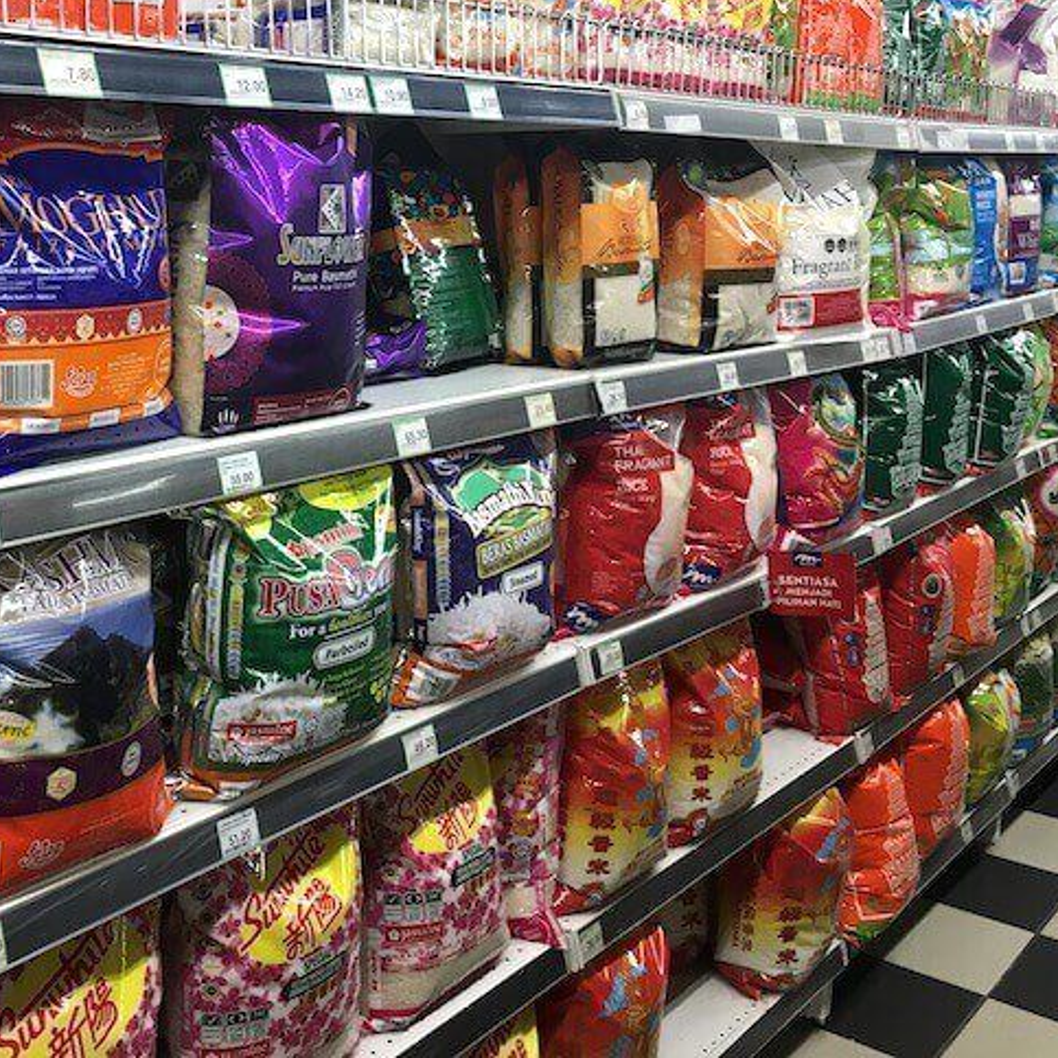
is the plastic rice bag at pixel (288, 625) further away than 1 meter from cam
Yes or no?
yes
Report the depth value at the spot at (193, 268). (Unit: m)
2.05 meters
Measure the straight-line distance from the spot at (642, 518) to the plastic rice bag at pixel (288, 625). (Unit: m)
0.76 meters
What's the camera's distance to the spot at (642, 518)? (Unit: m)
2.61 meters
